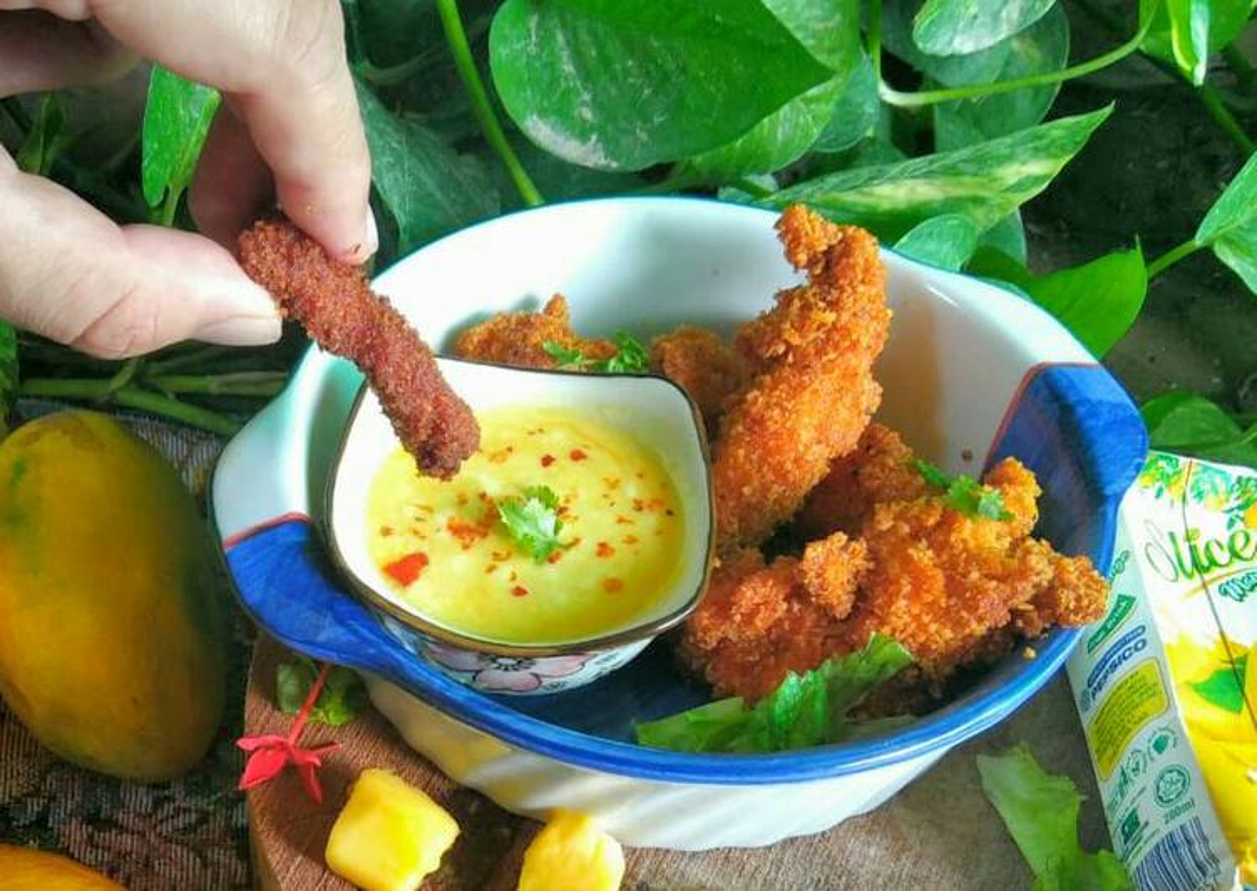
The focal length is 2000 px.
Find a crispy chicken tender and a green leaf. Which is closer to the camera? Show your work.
Crispy chicken tender: pixel (894, 592), depth ≈ 50.0 cm
Green leaf: pixel (944, 180), depth ≈ 59.0 cm
Comparison: 50.0 < 59.0
Answer: crispy chicken tender
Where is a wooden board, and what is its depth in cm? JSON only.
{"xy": [820, 861], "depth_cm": 51.6}
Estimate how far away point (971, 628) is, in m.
0.50
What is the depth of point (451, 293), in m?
0.56
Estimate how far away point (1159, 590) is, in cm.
52.6
